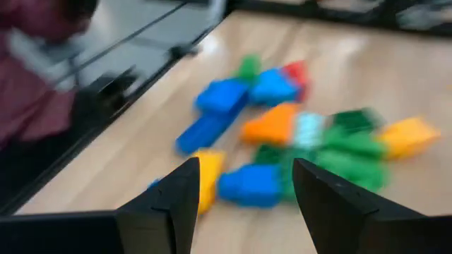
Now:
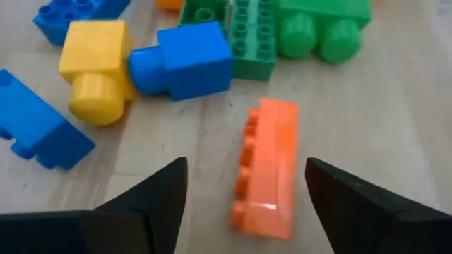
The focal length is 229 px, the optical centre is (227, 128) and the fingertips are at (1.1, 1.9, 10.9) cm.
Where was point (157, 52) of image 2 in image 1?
[236, 178]
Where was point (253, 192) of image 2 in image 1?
out of view
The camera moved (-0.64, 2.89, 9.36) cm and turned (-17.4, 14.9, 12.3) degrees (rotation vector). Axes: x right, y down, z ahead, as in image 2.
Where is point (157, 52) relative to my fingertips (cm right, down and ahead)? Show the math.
Same point in image 1: (236, 178)
Lens distortion: small
With the camera's turn undone = (236, 178) rotated by (17.4, -14.9, -12.3) degrees = (179, 111)
Shift in y = 111 − 52 = 59 px
Pixels from centre = 111 − 128 = -17 px
Depth = (focal length × move down − pixels from centre × move ahead) / shift = (229 × 2.89 − (-17) × 9.36) / 59 = (661.81 − (-159.12)) / 59 = 820.93 / 59 = 13.9 cm
Right of the camera = (x − centre x) × depth / focal length = (157 − 227) × 13.9 / 229 = -4.2 cm
Down from the camera = (y − centre y) × depth / focal length = (52 − 128) × 13.9 / 229 = -4.6 cm
Offset = (right, down, depth) − fingertips = (-4.2, -4.6, 13.9) − (1.1, 1.9, 10.9) = (-5.3, -6.5, 3.0) cm
Between the fingers? no
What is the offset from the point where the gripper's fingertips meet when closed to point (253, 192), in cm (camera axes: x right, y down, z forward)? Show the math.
Same point in image 1: out of view, so can't triangulate
Depth by eye ≈ 10.2 cm
Right of the camera = (x − centre x) × depth / focal length = (253 − 227) × 10.2 / 229 = 1.2 cm
Down from the camera = (y − centre y) × depth / focal length = (192 − 128) × 10.2 / 229 = 2.9 cm
Offset = (right, down, depth) − fingertips = (1.2, 2.9, 10.2) − (1.1, 1.9, 10.9) = (0.1, 1.0, -0.7) cm
Between the fingers? yes
